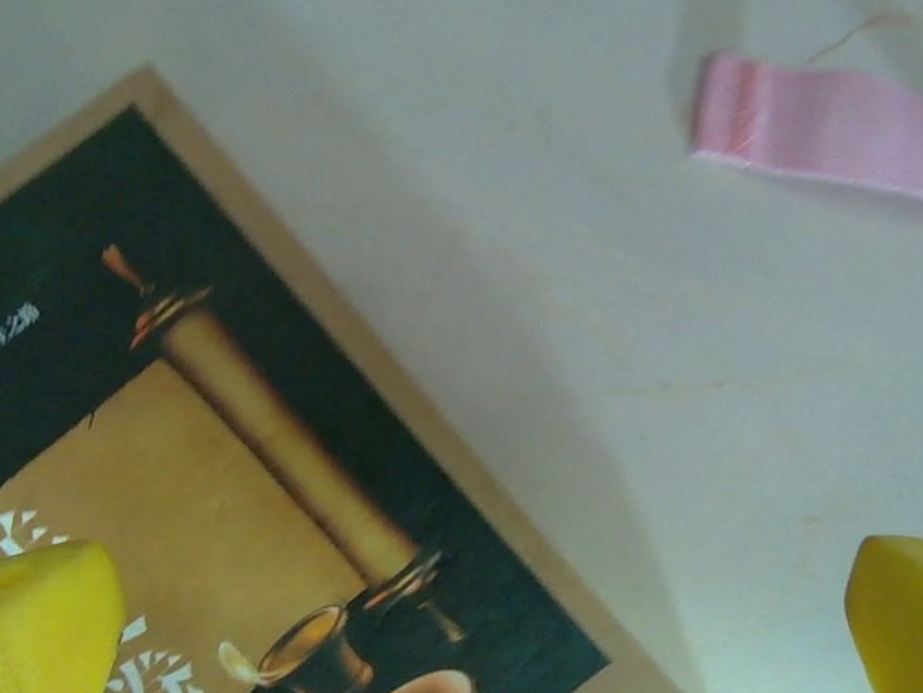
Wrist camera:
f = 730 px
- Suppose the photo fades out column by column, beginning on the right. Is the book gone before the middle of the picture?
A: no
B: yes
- A
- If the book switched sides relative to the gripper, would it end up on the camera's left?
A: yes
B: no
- B
